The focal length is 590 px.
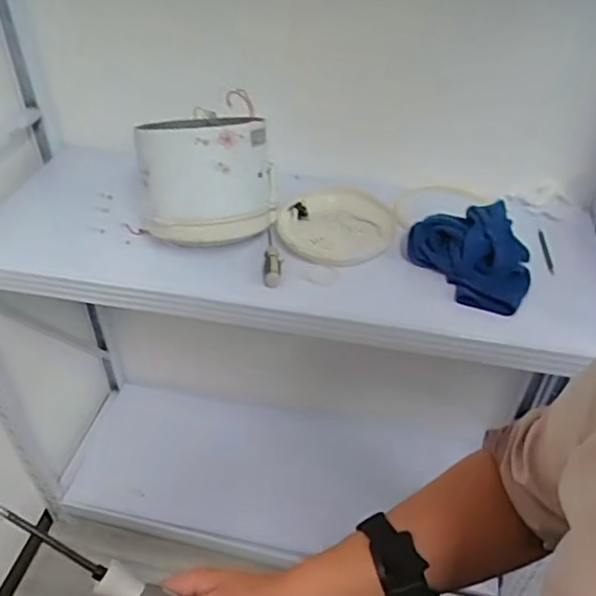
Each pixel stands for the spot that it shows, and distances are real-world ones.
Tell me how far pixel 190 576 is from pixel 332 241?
681 mm

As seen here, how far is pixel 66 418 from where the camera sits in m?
1.766

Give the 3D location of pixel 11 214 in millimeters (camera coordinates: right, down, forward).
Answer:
(-545, -160, 1121)

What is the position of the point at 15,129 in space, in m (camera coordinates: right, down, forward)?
(-0.627, -0.373, 1.302)

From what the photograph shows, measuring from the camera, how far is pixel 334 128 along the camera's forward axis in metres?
1.112

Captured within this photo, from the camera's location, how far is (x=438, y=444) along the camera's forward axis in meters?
2.111

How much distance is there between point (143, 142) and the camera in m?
0.921

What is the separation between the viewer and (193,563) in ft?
5.893

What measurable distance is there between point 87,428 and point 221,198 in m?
1.150

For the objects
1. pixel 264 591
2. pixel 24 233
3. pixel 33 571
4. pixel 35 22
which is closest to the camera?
pixel 264 591

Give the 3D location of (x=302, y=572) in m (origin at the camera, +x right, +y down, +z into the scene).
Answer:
(0.004, 0.224, 0.480)

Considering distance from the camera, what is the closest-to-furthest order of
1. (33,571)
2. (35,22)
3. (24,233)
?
(24,233)
(35,22)
(33,571)

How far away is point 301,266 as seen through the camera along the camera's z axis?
0.998m

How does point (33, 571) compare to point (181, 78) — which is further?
point (33, 571)

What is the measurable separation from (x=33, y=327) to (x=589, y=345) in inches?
51.21

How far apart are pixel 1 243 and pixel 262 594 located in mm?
839

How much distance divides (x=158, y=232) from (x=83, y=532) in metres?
1.145

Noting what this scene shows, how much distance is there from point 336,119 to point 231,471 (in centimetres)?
135.1

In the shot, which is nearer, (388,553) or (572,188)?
(388,553)

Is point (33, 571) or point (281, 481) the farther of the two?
point (281, 481)

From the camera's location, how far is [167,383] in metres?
1.909

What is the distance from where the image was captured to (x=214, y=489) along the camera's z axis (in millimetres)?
2009

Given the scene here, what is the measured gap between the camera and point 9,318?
132.5cm
